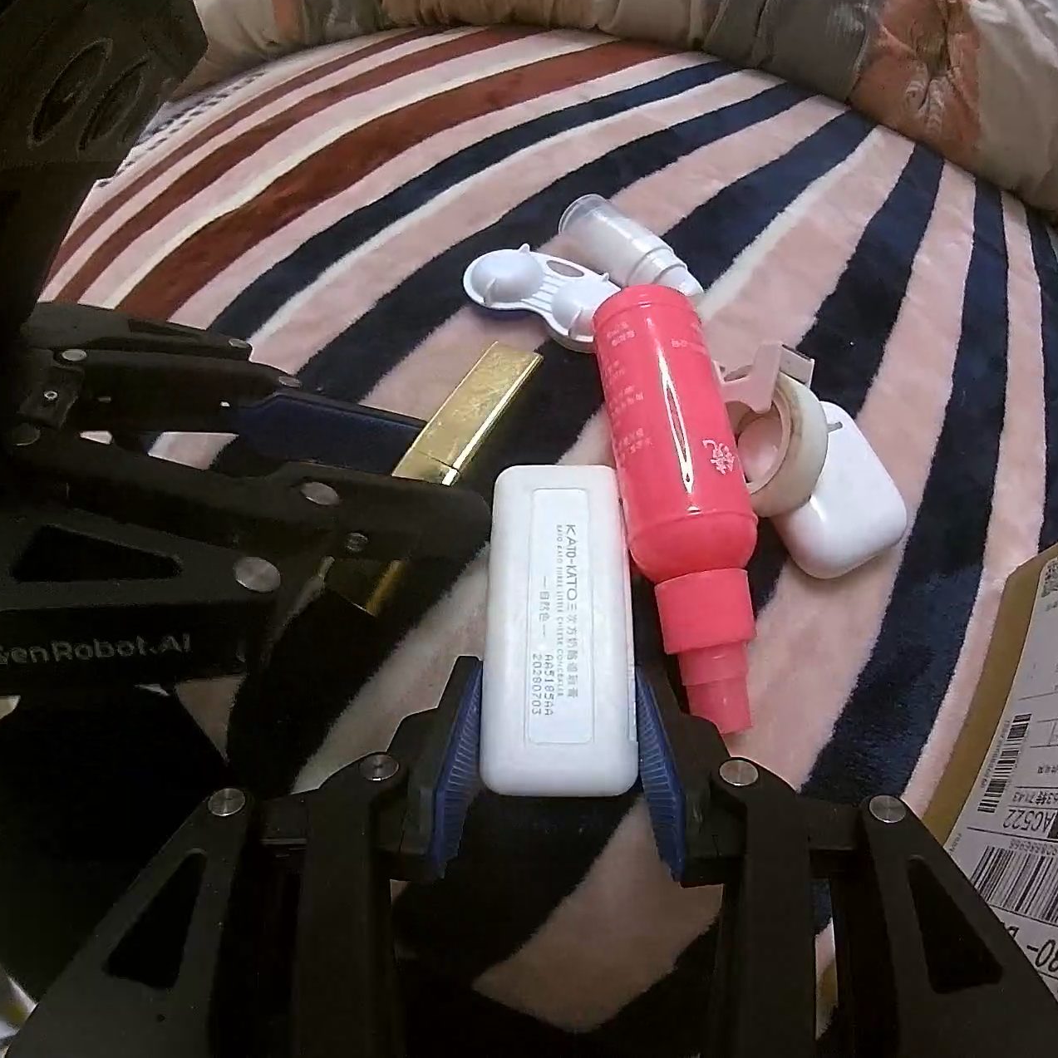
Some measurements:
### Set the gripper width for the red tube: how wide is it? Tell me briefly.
The red tube: about 3.0 cm.

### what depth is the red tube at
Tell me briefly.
Roughly 11.5 cm.

